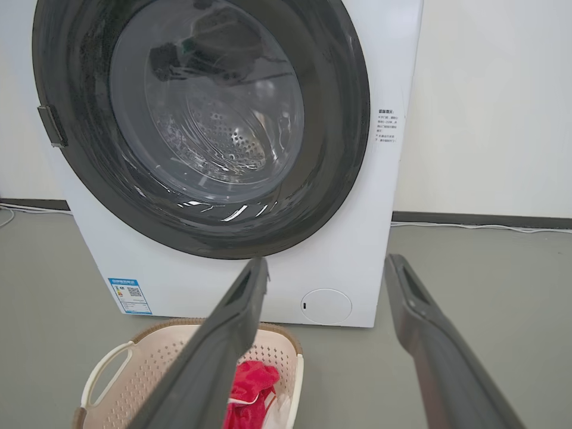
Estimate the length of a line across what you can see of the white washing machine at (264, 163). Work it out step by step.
Physical size ≈ 60.8 cm
Edge pixels: (50, 163), (398, 163)
Size in pixels = 398 − 50 = 348 px
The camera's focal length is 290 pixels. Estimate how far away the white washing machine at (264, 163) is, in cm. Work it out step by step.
Distance from the camera = focal length × physical size ÷ size in pixels = 290 × 60.8 ÷ 348 = 50.7 cm
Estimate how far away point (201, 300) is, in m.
0.669
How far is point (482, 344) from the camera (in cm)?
63.9
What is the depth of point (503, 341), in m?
0.648
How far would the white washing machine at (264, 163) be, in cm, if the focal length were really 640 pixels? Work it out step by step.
Distance from the camera = focal length × physical size ÷ size in pixels = 640 × 60.8 ÷ 348 = 111.8 cm
